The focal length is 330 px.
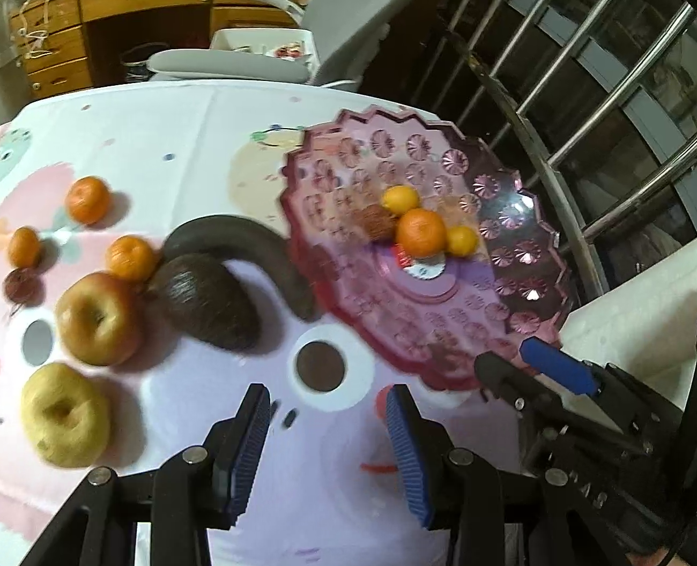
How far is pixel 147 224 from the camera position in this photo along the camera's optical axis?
251 millimetres

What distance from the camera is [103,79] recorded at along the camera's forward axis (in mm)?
882

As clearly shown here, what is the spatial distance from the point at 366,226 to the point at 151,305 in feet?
0.622

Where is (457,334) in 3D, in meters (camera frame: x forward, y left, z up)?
(0.260, -0.090, -0.041)

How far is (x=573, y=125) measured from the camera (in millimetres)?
336

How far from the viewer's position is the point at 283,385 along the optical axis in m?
0.229

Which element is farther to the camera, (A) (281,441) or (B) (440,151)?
(B) (440,151)

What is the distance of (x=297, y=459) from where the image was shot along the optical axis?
208 millimetres

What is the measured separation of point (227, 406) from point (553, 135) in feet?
1.706

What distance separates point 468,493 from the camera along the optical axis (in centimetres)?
6.1

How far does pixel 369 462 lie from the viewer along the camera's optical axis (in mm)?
221

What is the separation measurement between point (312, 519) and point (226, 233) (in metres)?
0.223

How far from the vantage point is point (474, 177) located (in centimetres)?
33.2

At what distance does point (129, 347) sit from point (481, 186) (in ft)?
1.179

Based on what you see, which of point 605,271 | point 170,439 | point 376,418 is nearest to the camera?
point 170,439

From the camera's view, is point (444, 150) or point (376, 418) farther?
point (444, 150)

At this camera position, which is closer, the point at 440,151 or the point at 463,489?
the point at 463,489

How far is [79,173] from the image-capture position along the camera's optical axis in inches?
9.88

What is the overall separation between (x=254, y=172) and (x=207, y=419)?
0.229m

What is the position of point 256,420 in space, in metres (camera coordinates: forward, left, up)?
(0.094, 0.029, -0.043)

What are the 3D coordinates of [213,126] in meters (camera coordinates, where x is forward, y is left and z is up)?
(0.320, 0.147, 0.180)

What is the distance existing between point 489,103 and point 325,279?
0.516m

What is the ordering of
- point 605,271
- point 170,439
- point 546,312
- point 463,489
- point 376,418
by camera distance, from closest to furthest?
1. point 463,489
2. point 170,439
3. point 376,418
4. point 546,312
5. point 605,271
